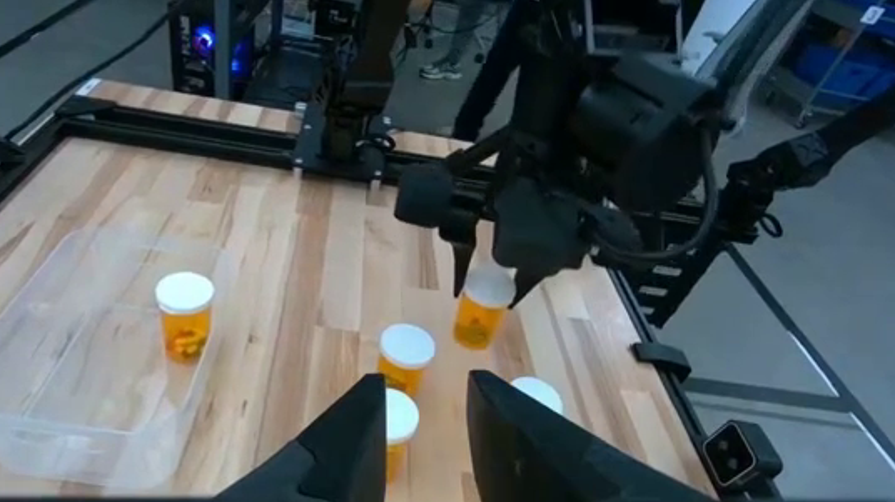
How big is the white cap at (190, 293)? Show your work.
True span ~ 4.4 cm
Edges: (156, 293), (212, 293)
Apparent span = 212 - 156 = 56 px
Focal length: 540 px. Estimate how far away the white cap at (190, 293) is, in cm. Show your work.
Distance from the camera = focal length * true span / apparent span = 540 * 4.4 / 56 = 42.4 cm
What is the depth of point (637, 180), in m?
0.296
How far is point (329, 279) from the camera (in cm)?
59.1
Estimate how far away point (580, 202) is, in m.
0.363
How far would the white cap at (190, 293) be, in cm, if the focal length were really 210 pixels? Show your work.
Distance from the camera = focal length * true span / apparent span = 210 * 4.4 / 56 = 16.5 cm
